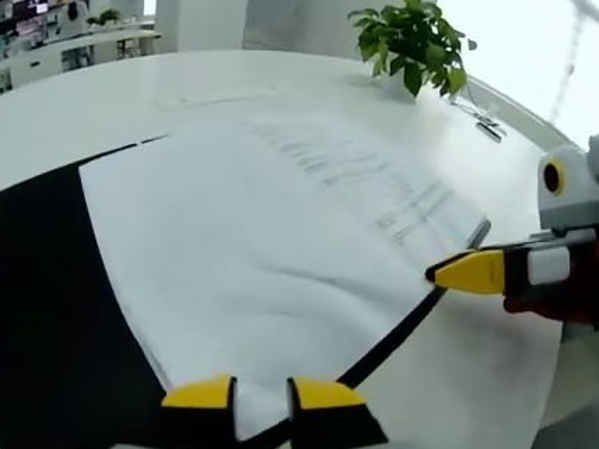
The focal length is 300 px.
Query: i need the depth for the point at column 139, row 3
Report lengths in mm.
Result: Approx. 4494 mm
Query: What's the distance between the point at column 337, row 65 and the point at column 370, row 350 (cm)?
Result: Approx. 118.6 cm
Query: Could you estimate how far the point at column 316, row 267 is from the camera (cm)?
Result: Approx. 19.7 cm
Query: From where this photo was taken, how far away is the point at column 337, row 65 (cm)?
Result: Approx. 108.9 cm
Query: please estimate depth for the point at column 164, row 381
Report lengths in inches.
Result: Approx. 4.8 in
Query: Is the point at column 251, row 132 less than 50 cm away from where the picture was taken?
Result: Yes
